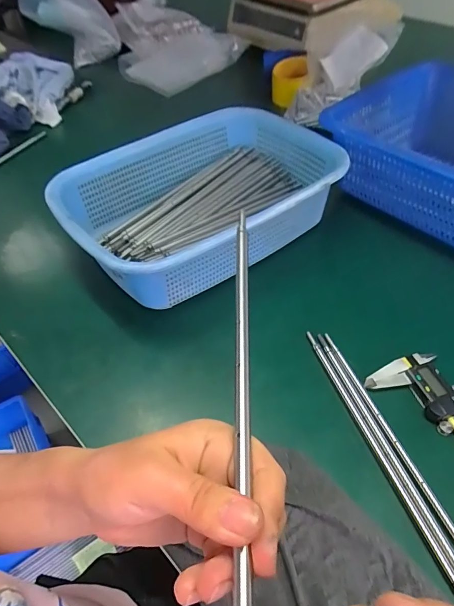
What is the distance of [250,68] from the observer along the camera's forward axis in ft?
3.066

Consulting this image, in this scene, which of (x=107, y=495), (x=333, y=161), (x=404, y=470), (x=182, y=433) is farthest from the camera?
(x=333, y=161)

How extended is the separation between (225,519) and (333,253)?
1.495 ft

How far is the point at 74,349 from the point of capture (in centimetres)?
43.4

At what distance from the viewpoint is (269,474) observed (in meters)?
0.169

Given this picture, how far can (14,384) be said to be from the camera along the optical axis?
107.1 cm

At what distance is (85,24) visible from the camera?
0.865 metres

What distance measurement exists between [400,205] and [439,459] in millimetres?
349

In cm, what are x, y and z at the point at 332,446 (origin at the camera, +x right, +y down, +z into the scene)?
(9.6, 13.5, 34.9)

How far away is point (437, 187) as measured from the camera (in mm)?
480

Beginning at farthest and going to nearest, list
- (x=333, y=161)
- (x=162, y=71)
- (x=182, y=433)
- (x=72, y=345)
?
(x=162, y=71), (x=333, y=161), (x=72, y=345), (x=182, y=433)

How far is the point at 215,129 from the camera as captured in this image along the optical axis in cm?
62.8

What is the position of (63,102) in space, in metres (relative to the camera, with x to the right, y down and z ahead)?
(-0.306, -0.359, 0.820)

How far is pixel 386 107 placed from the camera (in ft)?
2.075

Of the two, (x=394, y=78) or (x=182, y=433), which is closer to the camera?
(x=182, y=433)

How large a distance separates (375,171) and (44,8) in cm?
74.0

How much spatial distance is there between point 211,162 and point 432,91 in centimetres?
33.7

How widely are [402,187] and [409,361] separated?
0.243 metres

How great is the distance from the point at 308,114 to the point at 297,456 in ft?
2.056

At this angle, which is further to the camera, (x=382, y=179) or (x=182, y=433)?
(x=382, y=179)

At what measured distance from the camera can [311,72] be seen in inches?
31.51

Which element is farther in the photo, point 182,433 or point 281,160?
point 281,160

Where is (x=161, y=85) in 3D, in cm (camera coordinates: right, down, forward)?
(-14.2, -44.9, 94.7)
